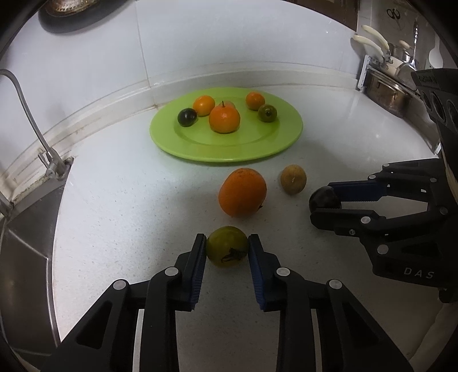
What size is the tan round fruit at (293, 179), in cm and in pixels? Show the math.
Physical size ≈ 2.6 cm
Edges: (287, 166), (299, 192)
Apparent size = √((299 - 287)² + (192 - 166)²) = 29 px
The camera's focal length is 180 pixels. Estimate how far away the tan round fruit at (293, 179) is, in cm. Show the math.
Depth = focal length × physical size / apparent size = 180 × 2.6 / 29 = 16.1 cm
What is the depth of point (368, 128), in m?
0.26
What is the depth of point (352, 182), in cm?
12.3
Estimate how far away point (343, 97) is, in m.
0.37
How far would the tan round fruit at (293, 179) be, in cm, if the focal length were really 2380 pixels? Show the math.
Depth = focal length × physical size / apparent size = 2380 × 2.6 / 29 = 213.4 cm
